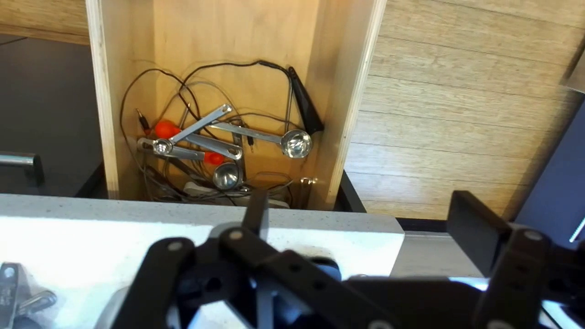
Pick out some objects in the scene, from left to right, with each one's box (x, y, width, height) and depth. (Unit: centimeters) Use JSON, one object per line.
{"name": "wooden drawer", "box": [86, 0, 300, 209], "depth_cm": 41.7}
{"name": "metal tool", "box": [138, 138, 67, 23], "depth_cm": 43.1}
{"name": "red plastic ball", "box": [154, 120, 27, 19], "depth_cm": 42.6}
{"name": "metal tool", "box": [167, 158, 40, 24], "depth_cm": 46.0}
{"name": "metal tool", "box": [168, 104, 65, 40], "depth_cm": 43.5}
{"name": "metal tool", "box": [185, 134, 58, 26], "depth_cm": 45.5}
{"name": "metal tool", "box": [209, 122, 103, 36], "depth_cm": 45.6}
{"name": "metal tool", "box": [213, 162, 27, 28], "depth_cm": 46.6}
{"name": "metal tool", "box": [232, 120, 15, 65], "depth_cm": 45.5}
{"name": "metal tool", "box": [298, 177, 16, 32], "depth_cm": 50.7}

